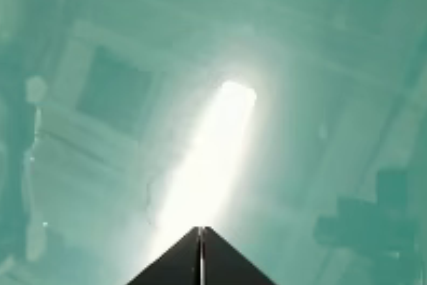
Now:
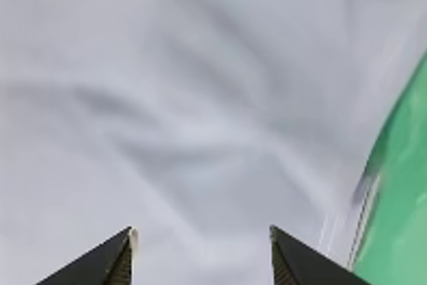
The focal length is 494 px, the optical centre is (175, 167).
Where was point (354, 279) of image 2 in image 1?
on the gripper
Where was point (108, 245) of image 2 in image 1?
on the gripper
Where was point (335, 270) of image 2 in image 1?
on the gripper
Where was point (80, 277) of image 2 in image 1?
on the gripper
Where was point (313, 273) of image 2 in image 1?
on the gripper
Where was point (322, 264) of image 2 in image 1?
on the gripper
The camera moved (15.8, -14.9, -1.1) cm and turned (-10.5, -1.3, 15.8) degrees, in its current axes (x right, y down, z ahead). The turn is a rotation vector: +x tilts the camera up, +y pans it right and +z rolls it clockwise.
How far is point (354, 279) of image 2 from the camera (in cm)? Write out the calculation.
Same point in image 1: it moves with the camera, so can't triangulate
Depth by eye ~ 12.2 cm
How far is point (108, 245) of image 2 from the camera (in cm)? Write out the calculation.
Same point in image 1: it moves with the camera, so can't triangulate
Depth by eye ~ 15.0 cm
